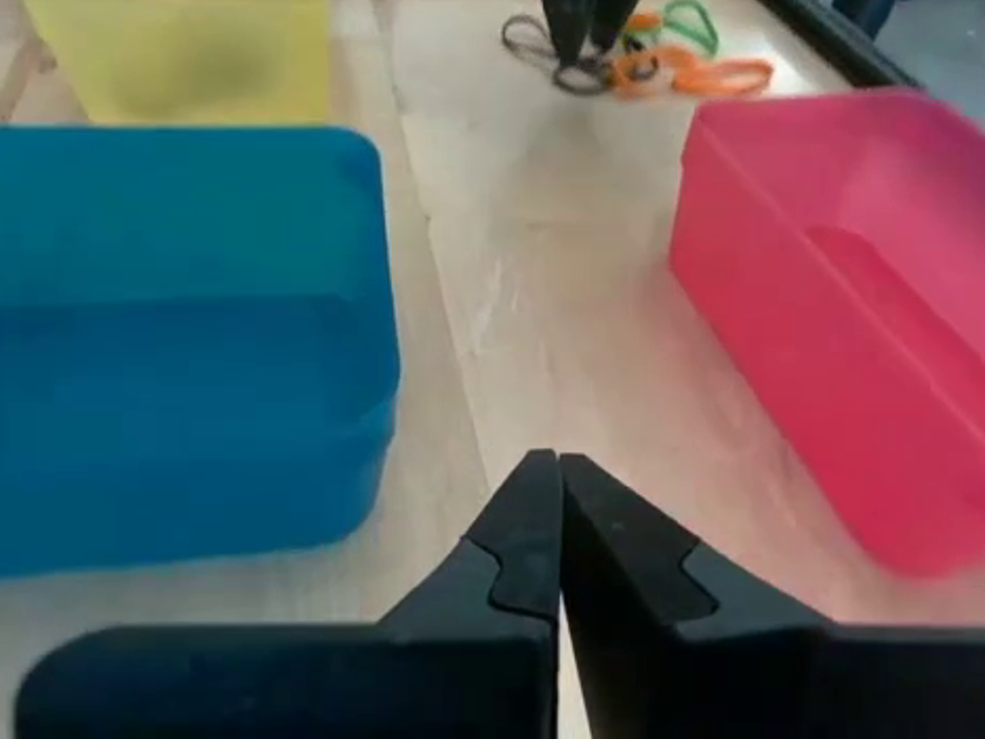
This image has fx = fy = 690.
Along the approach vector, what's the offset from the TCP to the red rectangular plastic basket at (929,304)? 0.202 m.
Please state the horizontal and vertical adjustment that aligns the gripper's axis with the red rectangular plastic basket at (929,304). 0.185 m right and 0.027 m down.
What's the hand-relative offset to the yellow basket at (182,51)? 0.151 m left, 0.080 m up and 0.236 m forward.
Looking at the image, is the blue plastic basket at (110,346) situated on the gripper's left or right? Left.
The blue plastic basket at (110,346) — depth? 0.243 m.
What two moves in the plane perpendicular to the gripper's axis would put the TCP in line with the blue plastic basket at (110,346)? 0.148 m left and 0.024 m down.
